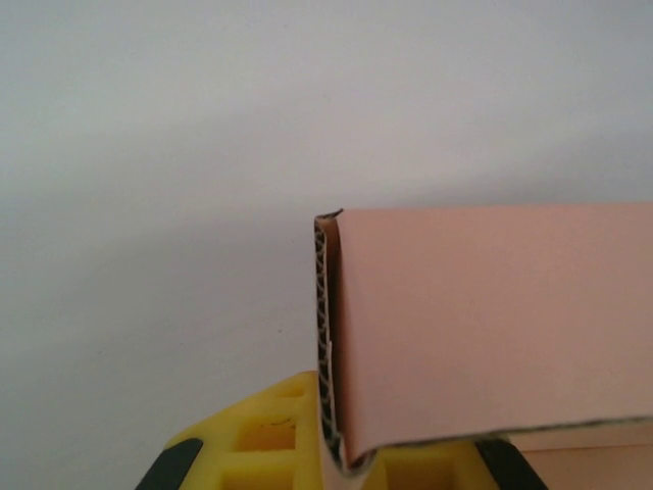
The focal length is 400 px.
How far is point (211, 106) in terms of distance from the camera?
8.55 inches

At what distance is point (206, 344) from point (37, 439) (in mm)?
57

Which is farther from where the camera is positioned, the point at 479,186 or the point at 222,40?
the point at 222,40

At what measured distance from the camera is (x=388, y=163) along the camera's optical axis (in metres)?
0.208

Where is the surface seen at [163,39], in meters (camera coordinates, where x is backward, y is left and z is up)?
(-0.247, 0.100, 0.128)

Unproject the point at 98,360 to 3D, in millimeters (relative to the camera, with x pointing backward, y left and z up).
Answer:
(-138, 79, -40)

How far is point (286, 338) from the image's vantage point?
5.93 inches

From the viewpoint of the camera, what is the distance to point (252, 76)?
0.775 ft

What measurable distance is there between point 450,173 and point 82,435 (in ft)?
0.633

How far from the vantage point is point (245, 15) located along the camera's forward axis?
272 mm

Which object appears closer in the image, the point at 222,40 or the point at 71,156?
the point at 71,156

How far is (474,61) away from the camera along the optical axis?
0.273m

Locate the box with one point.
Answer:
(490, 316)

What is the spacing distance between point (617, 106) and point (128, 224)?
0.305m

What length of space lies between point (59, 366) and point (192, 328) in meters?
0.045

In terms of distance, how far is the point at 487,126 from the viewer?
235 millimetres

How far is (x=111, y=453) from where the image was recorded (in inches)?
4.87

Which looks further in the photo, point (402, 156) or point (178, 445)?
point (402, 156)
